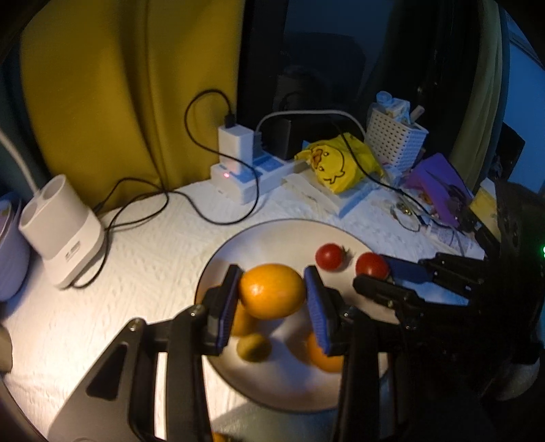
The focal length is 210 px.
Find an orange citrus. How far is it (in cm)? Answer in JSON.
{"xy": [271, 289], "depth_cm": 9.9}
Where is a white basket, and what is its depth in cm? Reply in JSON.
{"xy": [396, 143], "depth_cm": 31.0}
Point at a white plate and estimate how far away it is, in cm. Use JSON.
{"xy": [282, 383], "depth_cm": 12.2}
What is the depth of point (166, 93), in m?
0.177
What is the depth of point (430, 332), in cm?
5.6
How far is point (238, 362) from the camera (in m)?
0.127
